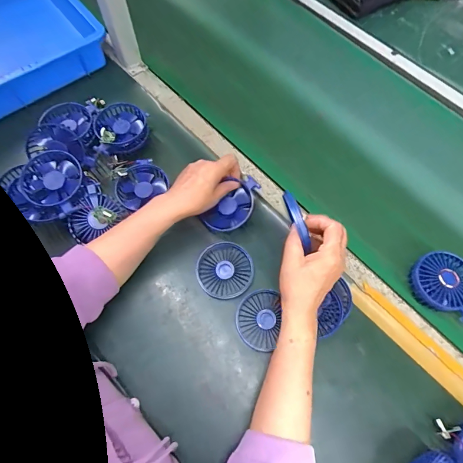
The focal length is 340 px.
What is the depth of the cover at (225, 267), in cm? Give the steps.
Edge pixels: (225, 241), (225, 300)
Actual span ~ 9.4 cm
Span in pixels = 300 - 241 = 59 px
Distance = focal length * actual span / span in pixels = 340 * 9.4 / 59 = 54.2 cm
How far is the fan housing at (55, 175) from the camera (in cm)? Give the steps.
Edge pixels: (19, 178), (83, 178)
Actual span ~ 10.1 cm
Span in pixels = 83 - 19 = 64 px
Distance = focal length * actual span / span in pixels = 340 * 10.1 / 64 = 53.7 cm
